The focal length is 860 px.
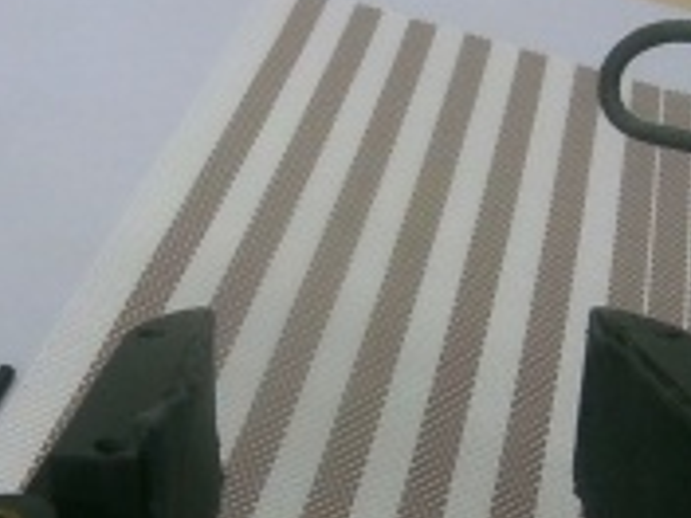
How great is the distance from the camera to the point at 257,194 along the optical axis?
27.7 centimetres

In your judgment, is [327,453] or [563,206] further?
[563,206]

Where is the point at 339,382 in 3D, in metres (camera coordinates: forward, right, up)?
(0.235, -0.002, -0.034)

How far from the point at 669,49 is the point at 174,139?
0.207 meters

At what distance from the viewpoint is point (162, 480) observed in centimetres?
7.5

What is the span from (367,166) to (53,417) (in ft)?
0.435

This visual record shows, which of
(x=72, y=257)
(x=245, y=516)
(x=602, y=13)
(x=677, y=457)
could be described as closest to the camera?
(x=677, y=457)

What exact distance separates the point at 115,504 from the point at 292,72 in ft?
0.864

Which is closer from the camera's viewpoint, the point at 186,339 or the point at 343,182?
the point at 186,339

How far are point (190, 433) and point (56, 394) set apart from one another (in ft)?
0.494

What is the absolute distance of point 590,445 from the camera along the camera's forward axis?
96mm

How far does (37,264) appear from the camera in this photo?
24.9 centimetres

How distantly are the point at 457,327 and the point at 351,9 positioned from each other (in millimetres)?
155

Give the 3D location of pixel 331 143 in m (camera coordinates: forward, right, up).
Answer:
(0.296, -0.005, 0.039)

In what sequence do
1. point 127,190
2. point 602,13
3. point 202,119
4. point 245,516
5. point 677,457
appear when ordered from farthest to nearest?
1. point 602,13
2. point 202,119
3. point 127,190
4. point 245,516
5. point 677,457

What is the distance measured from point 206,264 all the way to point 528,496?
0.373 ft

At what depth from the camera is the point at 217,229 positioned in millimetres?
265

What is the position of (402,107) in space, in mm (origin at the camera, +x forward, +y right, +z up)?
(313, 20, 54)

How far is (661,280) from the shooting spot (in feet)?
0.900

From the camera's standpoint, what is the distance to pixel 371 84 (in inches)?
12.56

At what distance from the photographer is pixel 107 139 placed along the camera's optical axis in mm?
285

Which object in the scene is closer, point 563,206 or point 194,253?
point 194,253

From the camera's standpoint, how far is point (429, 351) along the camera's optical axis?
0.246 metres
